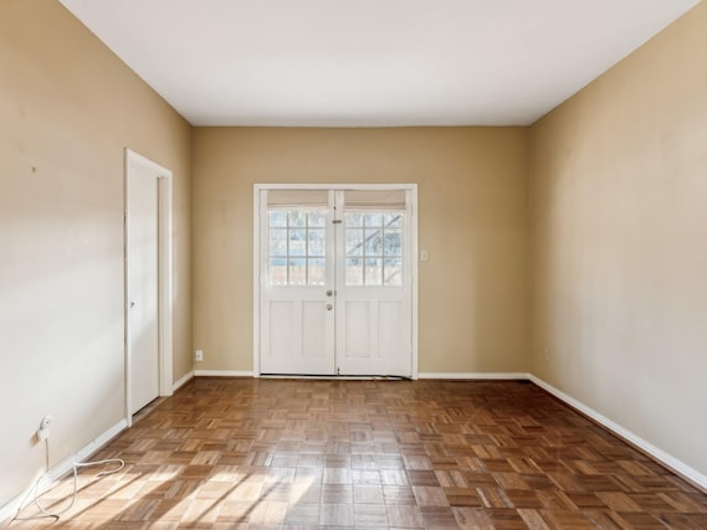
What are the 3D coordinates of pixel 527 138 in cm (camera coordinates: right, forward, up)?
(184, 475, 134)

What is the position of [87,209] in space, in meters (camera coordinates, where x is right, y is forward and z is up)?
(-1.66, 2.68, 0.35)

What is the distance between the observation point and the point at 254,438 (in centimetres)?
306

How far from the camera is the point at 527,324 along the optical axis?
187 inches

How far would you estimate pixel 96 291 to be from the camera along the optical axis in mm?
2775

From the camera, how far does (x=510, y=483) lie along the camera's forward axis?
2.49 meters

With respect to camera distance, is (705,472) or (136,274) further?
(136,274)

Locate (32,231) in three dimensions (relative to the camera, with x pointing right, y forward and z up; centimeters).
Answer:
(-164, 219, 17)

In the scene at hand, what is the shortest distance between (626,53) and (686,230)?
4.45 ft

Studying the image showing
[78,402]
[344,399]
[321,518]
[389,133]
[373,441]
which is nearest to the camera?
[321,518]

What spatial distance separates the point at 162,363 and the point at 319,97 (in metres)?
2.79

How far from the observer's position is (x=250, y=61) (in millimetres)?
3147

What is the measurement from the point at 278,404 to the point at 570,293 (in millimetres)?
2717

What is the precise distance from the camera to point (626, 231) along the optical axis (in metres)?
3.14

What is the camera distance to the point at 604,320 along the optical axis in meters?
3.41

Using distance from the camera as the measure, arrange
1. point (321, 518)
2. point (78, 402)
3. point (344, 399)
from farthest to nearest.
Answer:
point (344, 399) > point (78, 402) > point (321, 518)

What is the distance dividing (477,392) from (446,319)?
2.69ft

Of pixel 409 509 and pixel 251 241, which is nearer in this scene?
pixel 409 509

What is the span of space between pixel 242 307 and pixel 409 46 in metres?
2.99

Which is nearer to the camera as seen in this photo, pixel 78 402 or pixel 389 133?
pixel 78 402

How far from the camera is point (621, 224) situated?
3.20m

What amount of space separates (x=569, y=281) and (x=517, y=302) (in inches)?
33.7

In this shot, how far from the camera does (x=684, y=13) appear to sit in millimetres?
2623
